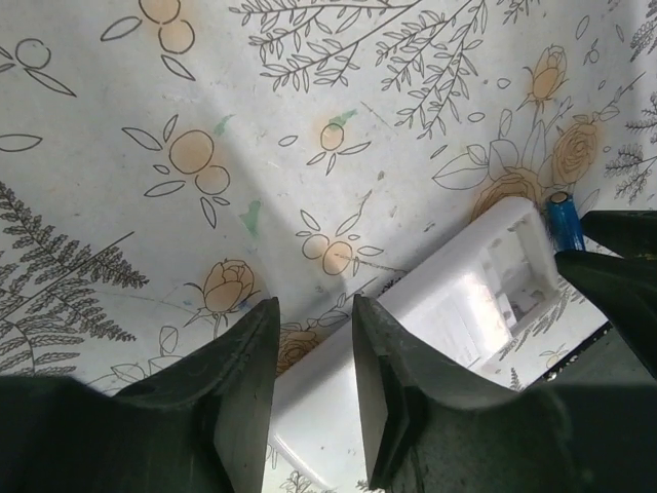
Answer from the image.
Who's farther from the camera here, the spot at pixel [488, 373] or the spot at pixel [306, 397]? Answer in JSON.
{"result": "spot at pixel [488, 373]"}

Determine whether the spot at pixel [606, 122] is positioned at a distance of less than 40 cm from the camera. Answer in JSON.
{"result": true}

From the camera, how far is the spot at pixel [84, 130]? [centimetres] No need to be exact. Answer in JSON.
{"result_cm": 11}

I need to know which is nearer the camera, the spot at pixel [631, 241] or the spot at pixel [514, 22]. Answer in JSON.
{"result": "spot at pixel [514, 22]"}

Estimate the camera's range to the spot at pixel [106, 233]. [centimetres] No need to be exact. Answer in JSON.
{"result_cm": 12}

Say how far the spot at pixel [306, 397] is from the spot at pixel [106, 233]. [centimetres] No need to be exact. Answer in JSON.
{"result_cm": 8}

From the spot at pixel [631, 241], how far is the spot at pixel [84, 130]? [centimetres] No need to be exact. Answer in JSON.
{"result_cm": 21}

